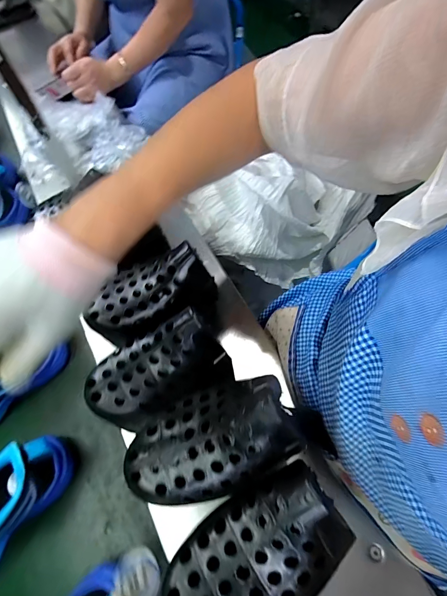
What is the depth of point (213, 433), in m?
0.219
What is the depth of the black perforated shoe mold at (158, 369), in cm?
33.3
